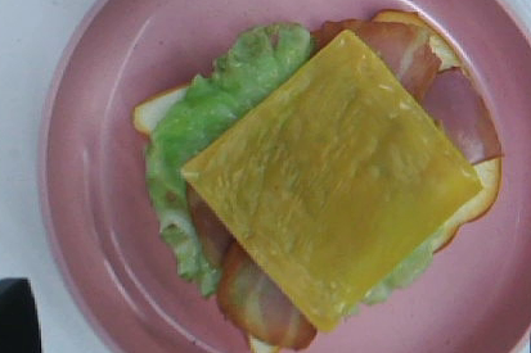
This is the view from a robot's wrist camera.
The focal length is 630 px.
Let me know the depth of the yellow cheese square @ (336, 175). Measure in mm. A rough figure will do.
229 millimeters.
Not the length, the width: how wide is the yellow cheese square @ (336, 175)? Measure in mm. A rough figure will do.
82 millimeters.
